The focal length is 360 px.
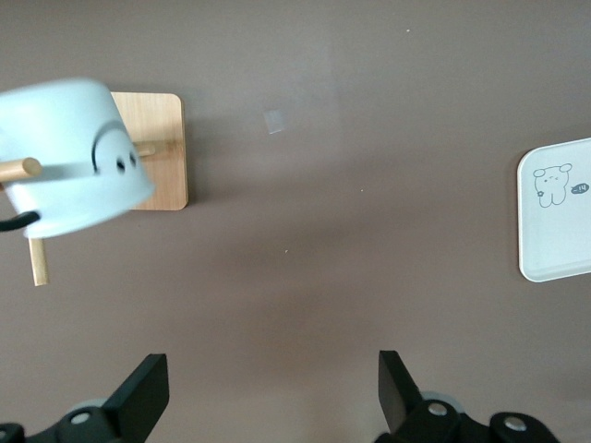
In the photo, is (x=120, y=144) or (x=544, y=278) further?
(x=544, y=278)

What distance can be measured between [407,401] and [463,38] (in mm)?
521

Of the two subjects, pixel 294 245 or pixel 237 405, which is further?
pixel 237 405

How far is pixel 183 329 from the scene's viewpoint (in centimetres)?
57.5

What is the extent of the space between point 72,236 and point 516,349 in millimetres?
749

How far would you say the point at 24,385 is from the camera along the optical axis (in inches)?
23.06

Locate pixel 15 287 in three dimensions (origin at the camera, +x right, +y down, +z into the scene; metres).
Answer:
(-0.433, 0.095, 0.542)

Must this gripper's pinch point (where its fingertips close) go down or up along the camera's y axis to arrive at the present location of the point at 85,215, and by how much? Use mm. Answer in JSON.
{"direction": "up", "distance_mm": 69}

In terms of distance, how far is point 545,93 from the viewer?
0.510m

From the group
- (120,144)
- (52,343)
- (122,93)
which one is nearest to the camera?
(120,144)

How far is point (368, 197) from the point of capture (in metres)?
0.535

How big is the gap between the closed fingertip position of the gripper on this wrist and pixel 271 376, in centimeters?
48.4

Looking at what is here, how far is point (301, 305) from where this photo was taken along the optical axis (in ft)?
1.886

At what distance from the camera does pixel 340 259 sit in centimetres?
55.8

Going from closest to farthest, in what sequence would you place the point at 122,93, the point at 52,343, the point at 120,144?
the point at 120,144 < the point at 122,93 < the point at 52,343

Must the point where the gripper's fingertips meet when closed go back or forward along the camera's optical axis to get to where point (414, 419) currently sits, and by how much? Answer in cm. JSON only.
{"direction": "back", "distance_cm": 6.3}

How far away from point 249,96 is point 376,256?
0.302 meters

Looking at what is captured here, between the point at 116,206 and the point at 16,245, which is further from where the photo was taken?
the point at 16,245

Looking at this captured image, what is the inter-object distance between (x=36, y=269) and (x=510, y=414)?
12.96 inches

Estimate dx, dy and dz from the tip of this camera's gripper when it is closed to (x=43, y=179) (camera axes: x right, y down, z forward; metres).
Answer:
(-0.139, -0.089, 0.043)

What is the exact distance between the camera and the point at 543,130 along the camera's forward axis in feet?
1.716

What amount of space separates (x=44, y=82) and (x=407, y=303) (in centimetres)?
61.6

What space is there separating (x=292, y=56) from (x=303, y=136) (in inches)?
4.15

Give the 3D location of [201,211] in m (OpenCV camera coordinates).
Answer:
(-0.142, -0.020, 0.527)

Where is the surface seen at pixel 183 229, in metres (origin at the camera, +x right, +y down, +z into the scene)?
(-0.171, 0.006, 0.532)

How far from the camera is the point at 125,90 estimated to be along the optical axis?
0.478 metres

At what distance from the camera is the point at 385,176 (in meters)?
0.528
